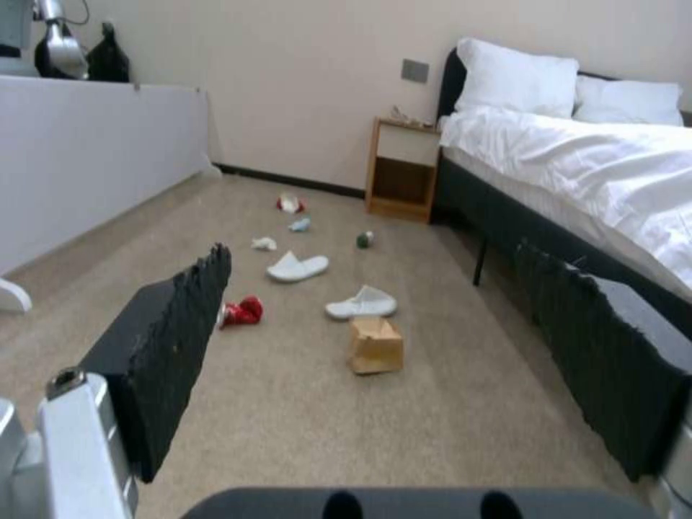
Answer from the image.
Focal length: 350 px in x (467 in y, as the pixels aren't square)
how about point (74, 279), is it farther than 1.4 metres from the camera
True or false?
false
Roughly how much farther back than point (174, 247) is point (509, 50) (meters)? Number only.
0.82
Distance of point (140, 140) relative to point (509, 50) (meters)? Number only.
2.14
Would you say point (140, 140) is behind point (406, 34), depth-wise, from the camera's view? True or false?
false
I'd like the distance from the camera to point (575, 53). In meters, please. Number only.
2.31
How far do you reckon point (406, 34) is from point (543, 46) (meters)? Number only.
0.91
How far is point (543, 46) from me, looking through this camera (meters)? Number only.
2.30
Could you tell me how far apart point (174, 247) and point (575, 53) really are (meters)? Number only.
2.58
